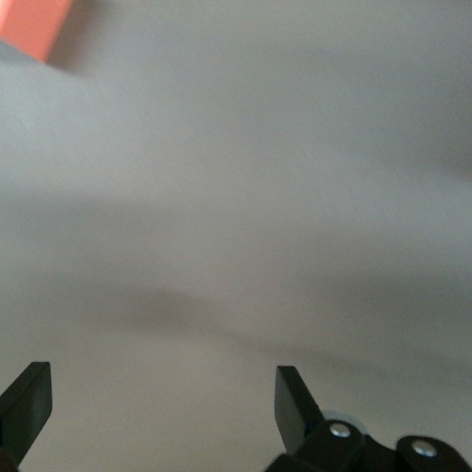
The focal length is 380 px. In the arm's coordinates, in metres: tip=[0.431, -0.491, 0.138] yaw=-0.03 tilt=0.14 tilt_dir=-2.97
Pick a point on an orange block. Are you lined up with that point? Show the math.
Orange block: pixel (29, 25)
Going straight down, the gripper lands at: (199, 297)
Gap right in the picture ~ -0.113 m
Gap up in the picture ~ 0.203 m
Picture right, in the arm's axes = (cos(yaw), sin(yaw)) = (cos(-0.03), sin(-0.03)) = (1.000, -0.030)
Picture up, in the arm's axes = (-sin(yaw), cos(yaw)) = (0.030, 1.000)
Move = gap right * picture right + gap up * picture up = -0.113 * (1.000, -0.030) + 0.203 * (0.030, 1.000) = (-0.107, 0.206) m
Goal = tip + move = (0.431, -0.491) + (-0.107, 0.206) = (0.324, -0.285) m
Length of the move = sqrt((-0.107)**2 + 0.206**2) = 0.232 m
Lined up (within 0.02 m)? 0.232 >= 0.02, so no
